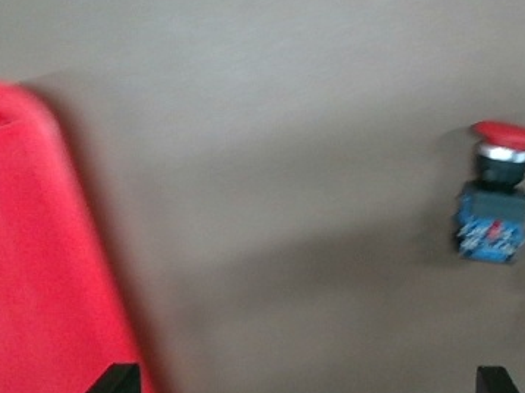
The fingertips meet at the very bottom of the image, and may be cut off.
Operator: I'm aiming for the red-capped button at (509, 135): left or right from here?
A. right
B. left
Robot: A.
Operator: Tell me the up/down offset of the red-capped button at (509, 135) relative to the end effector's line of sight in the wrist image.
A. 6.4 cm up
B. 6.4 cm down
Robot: A.
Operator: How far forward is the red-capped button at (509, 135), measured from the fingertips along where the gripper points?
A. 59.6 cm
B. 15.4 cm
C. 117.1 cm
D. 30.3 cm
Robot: B.
